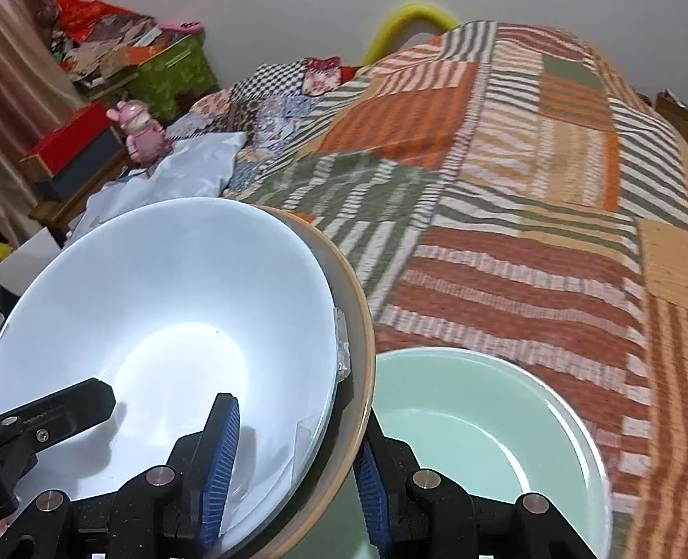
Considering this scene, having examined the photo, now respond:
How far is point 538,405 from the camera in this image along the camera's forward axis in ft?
0.540

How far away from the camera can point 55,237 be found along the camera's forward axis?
2.674 feet

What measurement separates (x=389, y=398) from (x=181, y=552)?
0.151 m

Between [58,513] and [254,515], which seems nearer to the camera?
[58,513]

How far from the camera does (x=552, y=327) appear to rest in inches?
8.54

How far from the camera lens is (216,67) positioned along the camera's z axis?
5.148 feet

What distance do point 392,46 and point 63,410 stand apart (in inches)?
64.09

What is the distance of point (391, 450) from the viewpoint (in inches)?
3.38

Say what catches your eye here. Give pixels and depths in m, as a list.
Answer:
- stacked white bowl (179, 339): 0.150 m
- quilt (541, 170): 0.366 m

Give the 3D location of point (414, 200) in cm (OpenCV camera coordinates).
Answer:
(6.6, -7.3, 33.6)

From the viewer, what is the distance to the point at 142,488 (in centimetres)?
6.2

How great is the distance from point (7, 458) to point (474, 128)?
49.2 centimetres

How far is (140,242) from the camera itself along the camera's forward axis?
0.145 meters

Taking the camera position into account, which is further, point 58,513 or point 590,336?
point 590,336

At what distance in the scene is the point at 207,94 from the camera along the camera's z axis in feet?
4.978

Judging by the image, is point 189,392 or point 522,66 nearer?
point 189,392

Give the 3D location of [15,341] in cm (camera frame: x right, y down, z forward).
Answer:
(-13.9, 2.3, 11.2)

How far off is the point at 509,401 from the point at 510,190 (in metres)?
0.259
